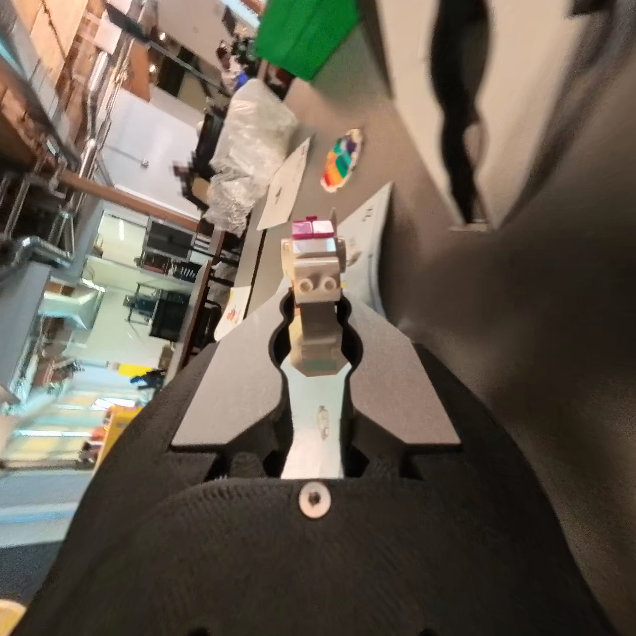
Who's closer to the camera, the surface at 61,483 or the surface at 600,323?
surface at 600,323
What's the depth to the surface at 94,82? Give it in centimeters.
430.7
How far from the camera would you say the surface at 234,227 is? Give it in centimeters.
60.1
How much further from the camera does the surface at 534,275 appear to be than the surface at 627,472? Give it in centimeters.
3.2
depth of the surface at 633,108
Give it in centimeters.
9.5
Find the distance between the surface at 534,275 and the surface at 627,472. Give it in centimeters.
7.0
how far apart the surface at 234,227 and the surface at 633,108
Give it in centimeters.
60.3
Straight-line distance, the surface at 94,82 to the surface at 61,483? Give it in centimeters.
618.6
